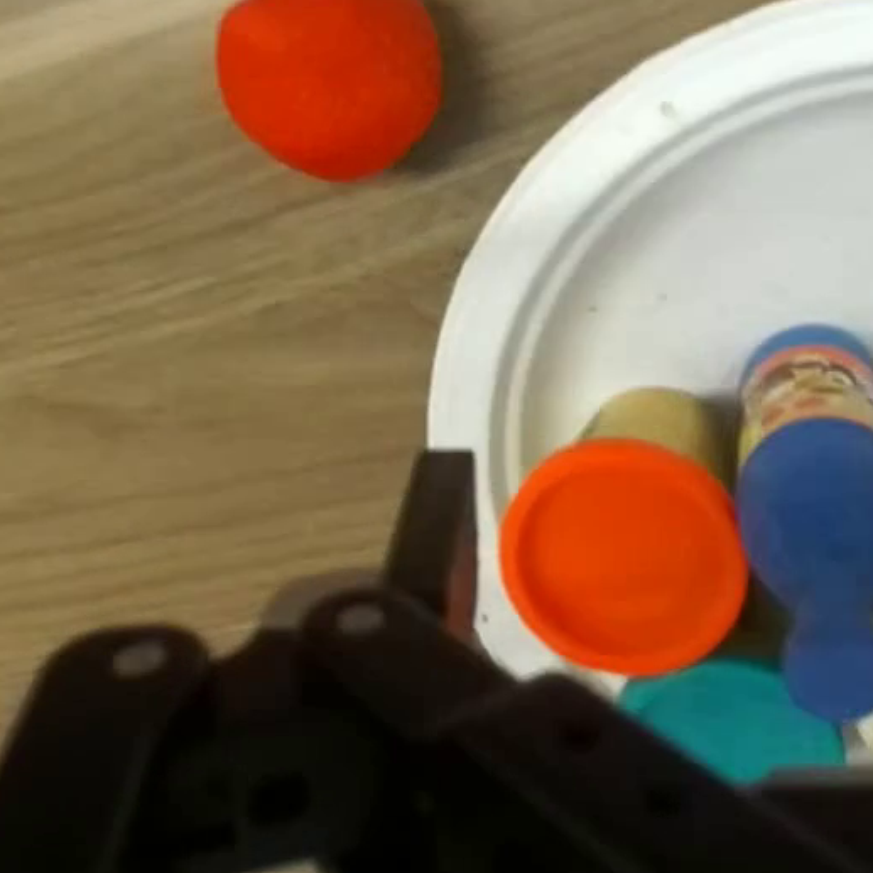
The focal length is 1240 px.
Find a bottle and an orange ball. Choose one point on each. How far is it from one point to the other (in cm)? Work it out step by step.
Bottle: at (823, 497), depth ≈ 21.5 cm
Orange ball: at (328, 66), depth ≈ 23.6 cm
Gap in the image plane ≈ 12.0 cm
Depth gap = 23.6 − 21.5 = 2.1 cm
Straight-line distance = √(gap in the image plane² + depth gap²) = √(12.0² + 2.1²) = 12.2 cm
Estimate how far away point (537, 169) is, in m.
0.26
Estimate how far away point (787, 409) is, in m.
0.24
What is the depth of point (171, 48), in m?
0.28
